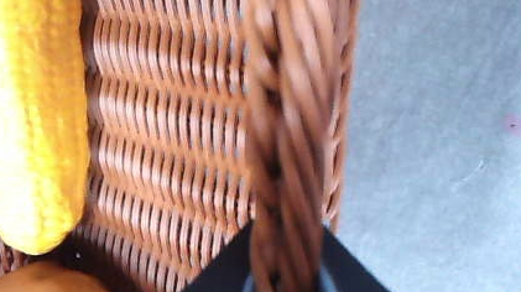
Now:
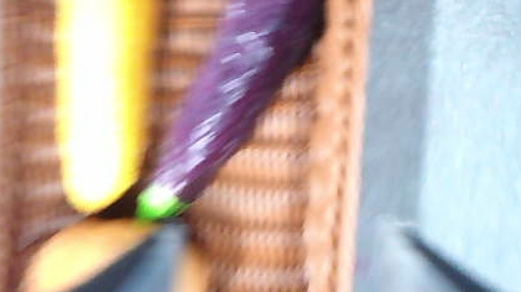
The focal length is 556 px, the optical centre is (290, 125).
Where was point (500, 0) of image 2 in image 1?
out of view
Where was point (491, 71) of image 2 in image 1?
out of view
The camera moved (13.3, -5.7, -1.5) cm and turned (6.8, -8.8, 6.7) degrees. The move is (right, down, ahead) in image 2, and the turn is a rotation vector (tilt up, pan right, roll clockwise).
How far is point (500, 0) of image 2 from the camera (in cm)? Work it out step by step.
In image 1: out of view, so can't triangulate
Depth by eye ≈ 27.4 cm
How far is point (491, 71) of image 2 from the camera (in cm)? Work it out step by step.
In image 1: out of view, so can't triangulate
Depth by eye ≈ 27.7 cm
